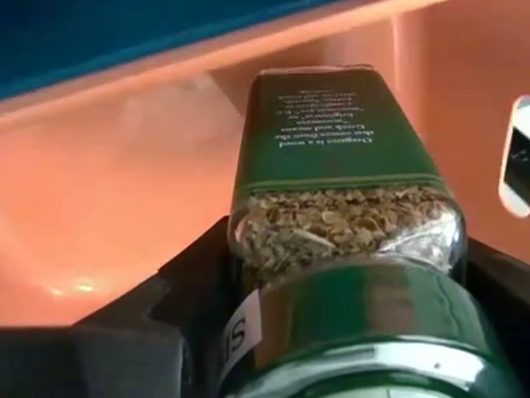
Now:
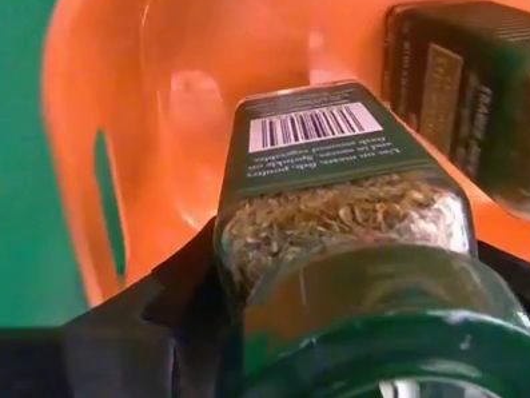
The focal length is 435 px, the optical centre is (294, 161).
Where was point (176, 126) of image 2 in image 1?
[16, 215]
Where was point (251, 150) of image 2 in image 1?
moved
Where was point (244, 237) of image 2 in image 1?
moved
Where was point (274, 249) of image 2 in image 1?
moved
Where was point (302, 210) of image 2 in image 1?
moved
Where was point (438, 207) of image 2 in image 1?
moved
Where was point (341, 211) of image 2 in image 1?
moved
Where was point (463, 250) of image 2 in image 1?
on the gripper
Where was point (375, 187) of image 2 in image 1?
moved
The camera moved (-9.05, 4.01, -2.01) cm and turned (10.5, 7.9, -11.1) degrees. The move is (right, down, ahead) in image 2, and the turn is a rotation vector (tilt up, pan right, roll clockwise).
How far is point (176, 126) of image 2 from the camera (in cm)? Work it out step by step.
In image 1: (16, 215)
Lens distortion: small
Without the rotation = (16, 215) rotated by (-10.5, -7.9, 11.1) degrees = (-102, 239)
Disparity in x = -102 - 176 = -278 px
Pixels from centre = -102 - 294 = -396 px
Depth = (focal length * move right - pixels from centre * move ahead) / disparity = (435 * (-9.05) - (-396) * (-2.01)) / (-278) = (-3936.75 - 795.96) / (-278) = -4732.71 / (-278) = 17.0 cm
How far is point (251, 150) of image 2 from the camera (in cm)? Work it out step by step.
In image 1: it moved, so can't triangulate
Estimated depth: about 9.6 cm
